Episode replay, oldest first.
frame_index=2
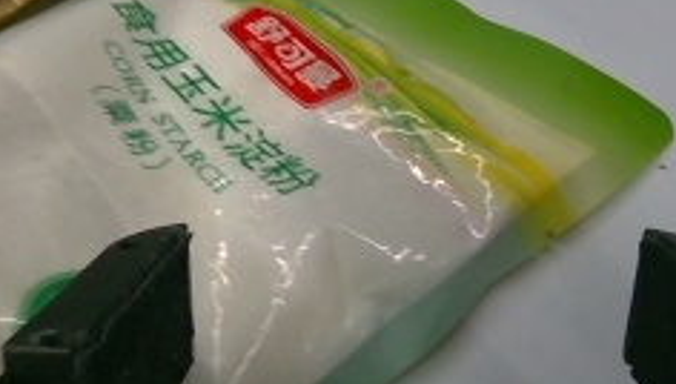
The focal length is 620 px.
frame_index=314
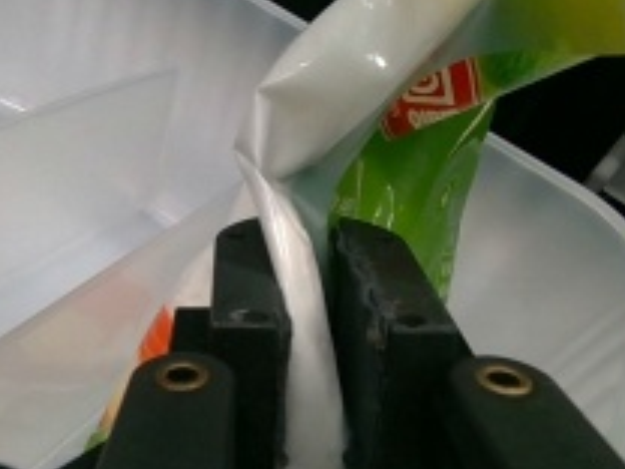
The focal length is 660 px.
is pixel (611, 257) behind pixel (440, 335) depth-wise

Yes.

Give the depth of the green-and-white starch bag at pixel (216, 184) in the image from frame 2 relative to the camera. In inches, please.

~5.4 in.

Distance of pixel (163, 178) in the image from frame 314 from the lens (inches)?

~9.5 in.

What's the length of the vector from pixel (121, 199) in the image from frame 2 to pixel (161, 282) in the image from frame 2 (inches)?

~2.2 in.

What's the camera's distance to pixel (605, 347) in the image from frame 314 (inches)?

~6.6 in.

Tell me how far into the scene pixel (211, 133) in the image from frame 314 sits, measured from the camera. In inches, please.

~8.8 in.

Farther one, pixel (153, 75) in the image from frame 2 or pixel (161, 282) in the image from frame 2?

Pixel (153, 75) in the image from frame 2.

